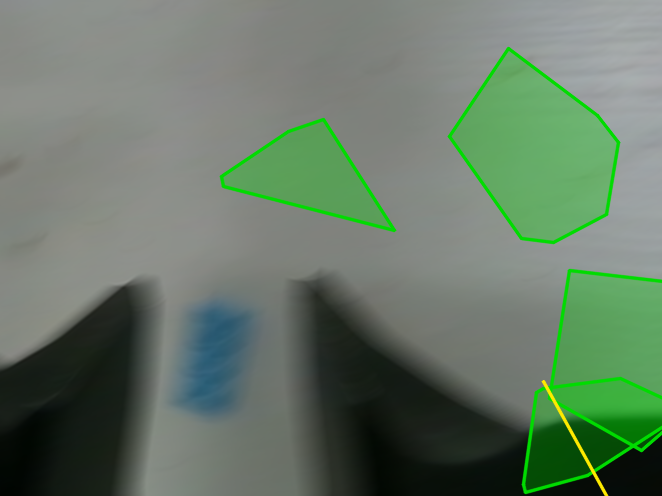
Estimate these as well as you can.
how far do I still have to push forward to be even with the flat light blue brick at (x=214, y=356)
18 mm
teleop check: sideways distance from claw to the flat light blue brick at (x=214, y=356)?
left by 4 mm
